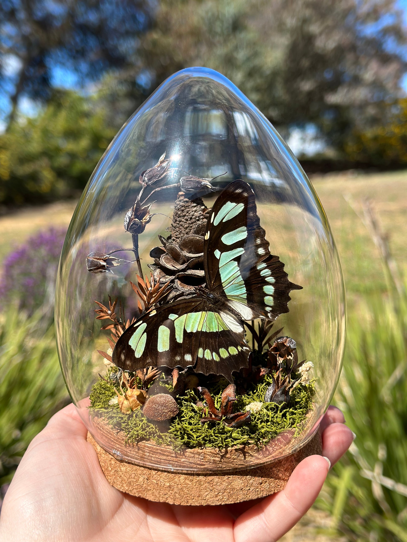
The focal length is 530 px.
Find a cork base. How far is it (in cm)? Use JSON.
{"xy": [200, 486], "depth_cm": 20.7}
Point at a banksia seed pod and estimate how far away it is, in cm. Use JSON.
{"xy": [182, 249], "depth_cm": 21.9}
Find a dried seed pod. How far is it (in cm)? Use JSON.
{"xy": [102, 262], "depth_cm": 21.9}
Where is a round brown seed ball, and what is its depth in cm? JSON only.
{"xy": [160, 407], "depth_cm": 20.4}
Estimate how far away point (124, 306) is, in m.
0.224
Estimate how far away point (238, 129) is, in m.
0.230
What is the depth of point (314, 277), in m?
0.235
